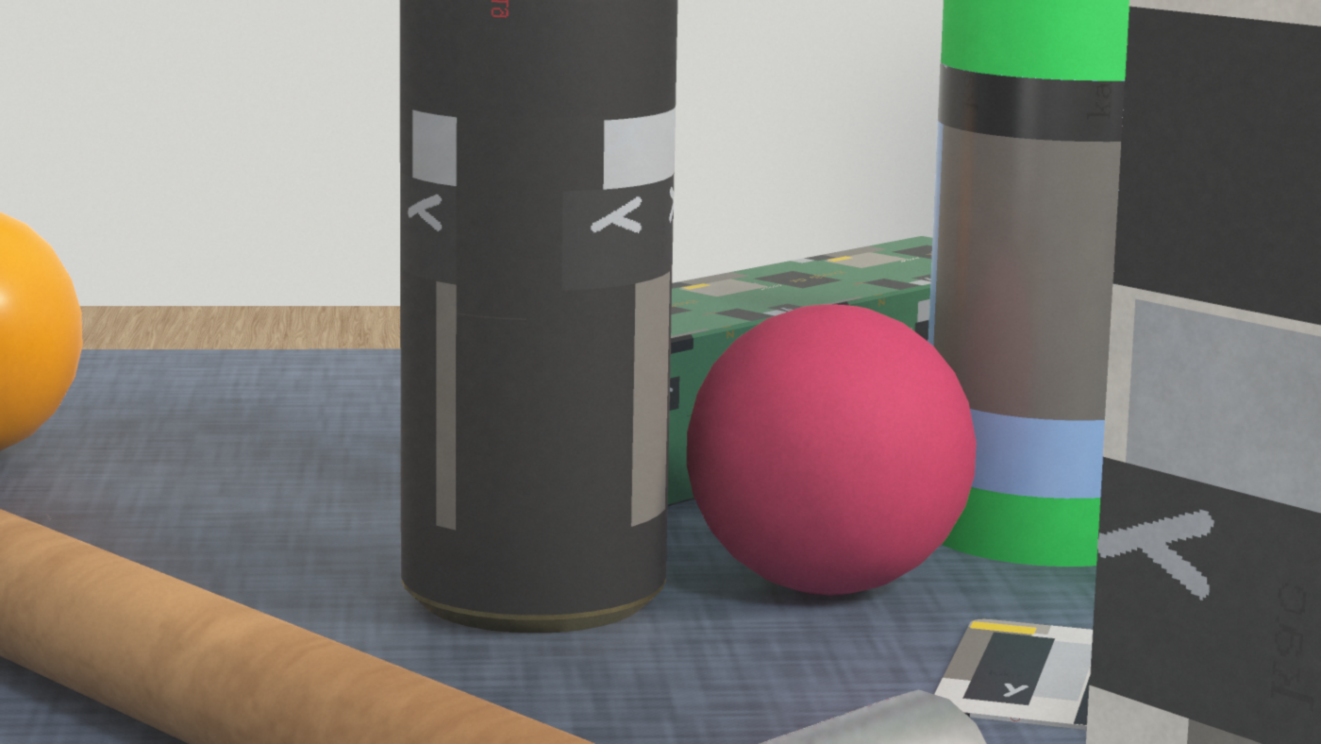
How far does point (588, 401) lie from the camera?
0.508 metres

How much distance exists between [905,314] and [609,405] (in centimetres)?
16.7

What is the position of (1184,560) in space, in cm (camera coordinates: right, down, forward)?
(5.6, 2.0, 28.6)

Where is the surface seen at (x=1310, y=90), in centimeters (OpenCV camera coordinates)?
(6.4, -2.8, 26.6)

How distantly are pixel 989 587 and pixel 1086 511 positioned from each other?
3.0 cm

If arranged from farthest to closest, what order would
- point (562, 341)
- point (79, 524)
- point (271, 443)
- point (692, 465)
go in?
point (271, 443)
point (79, 524)
point (692, 465)
point (562, 341)

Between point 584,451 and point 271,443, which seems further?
point 271,443

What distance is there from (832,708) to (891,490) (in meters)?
0.054

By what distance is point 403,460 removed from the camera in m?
0.528

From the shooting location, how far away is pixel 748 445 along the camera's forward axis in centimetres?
52.2

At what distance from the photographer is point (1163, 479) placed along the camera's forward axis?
287 millimetres

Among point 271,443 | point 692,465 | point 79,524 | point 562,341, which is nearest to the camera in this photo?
point 562,341

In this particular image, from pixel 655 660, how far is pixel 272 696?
10.1 cm

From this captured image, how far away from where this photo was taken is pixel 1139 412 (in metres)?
0.288

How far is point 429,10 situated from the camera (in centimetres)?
49.8

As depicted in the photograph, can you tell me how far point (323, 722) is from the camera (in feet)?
1.367

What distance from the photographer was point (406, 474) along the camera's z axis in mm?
526

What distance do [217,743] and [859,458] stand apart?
0.467 ft

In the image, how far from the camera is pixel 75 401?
694mm

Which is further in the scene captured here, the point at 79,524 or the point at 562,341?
the point at 79,524

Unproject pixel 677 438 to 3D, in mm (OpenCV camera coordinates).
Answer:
(4, 15, 606)
